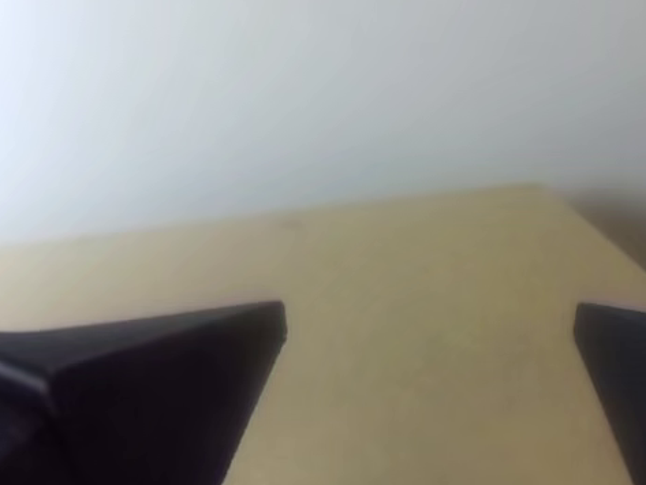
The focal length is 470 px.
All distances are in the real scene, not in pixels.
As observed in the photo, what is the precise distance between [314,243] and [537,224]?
22.9 cm

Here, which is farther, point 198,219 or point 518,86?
point 198,219

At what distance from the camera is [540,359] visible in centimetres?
27.0

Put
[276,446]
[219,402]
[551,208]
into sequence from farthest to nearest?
1. [551,208]
2. [276,446]
3. [219,402]

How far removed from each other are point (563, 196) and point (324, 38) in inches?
17.51

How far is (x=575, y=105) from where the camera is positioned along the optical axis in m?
0.61

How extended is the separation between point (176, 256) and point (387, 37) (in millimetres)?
391

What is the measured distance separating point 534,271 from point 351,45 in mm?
401

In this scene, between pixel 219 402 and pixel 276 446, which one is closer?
pixel 219 402

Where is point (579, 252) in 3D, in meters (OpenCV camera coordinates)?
(0.226, 0.012, 0.373)

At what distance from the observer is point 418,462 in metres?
0.22

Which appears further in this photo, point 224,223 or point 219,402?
point 224,223

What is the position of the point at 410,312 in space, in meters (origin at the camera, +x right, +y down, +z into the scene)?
(0.065, 0.053, 0.348)

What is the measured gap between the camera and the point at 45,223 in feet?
2.43

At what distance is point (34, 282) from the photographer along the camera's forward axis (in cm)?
49.3

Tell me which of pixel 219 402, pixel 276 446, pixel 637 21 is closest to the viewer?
pixel 219 402

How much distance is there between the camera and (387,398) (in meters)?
0.27

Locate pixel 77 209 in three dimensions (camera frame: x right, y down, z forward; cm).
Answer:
(-42.7, -4.4, 72.5)

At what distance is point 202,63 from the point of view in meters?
0.62

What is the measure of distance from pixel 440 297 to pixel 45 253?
529 millimetres

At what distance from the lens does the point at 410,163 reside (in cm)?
66.7

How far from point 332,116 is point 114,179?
1.201 feet

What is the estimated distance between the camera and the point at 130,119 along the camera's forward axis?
2.154ft
